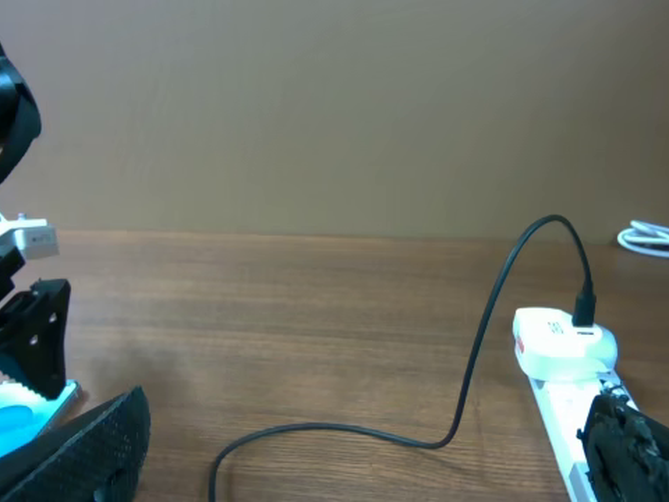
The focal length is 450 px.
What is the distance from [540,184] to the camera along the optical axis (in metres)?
0.581

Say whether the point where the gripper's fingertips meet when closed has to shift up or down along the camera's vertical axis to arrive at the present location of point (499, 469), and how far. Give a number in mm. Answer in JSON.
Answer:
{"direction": "down", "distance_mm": 111}

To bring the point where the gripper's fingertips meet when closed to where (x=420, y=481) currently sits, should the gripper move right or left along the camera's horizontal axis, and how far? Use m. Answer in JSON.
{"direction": "right", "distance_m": 0.049}

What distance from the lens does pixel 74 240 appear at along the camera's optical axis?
650 millimetres

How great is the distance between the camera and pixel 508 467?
0.293 metres

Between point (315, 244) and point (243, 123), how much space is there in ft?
0.603

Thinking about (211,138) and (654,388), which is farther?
(211,138)

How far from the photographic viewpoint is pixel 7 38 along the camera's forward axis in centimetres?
58.1

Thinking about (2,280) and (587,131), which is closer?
(2,280)

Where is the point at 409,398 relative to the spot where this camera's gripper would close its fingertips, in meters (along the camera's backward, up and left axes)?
(-0.260, -0.082, -0.053)

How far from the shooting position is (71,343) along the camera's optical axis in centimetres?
43.5

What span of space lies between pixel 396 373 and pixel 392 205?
0.291 meters

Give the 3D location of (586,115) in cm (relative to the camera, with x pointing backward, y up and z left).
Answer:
(-53.6, 16.9, -31.3)

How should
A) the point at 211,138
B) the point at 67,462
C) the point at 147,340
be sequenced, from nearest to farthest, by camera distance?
the point at 67,462 < the point at 147,340 < the point at 211,138

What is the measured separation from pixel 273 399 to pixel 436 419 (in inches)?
5.01

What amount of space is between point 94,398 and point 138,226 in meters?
0.358

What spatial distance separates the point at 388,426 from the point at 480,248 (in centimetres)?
33.6

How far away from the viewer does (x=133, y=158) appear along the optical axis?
24.93 inches

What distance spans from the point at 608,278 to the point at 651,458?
526 millimetres

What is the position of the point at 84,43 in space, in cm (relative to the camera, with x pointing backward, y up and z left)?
(-57.3, 25.4, 30.5)

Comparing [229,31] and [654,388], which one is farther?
[229,31]

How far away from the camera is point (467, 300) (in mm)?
481

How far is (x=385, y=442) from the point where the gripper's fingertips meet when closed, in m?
0.246

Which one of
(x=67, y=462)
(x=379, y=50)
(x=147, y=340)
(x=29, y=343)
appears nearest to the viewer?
(x=67, y=462)

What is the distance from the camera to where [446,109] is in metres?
0.554

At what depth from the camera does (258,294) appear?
1.662 feet

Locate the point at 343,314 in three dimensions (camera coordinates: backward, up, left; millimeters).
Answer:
(-466, -65, -10)
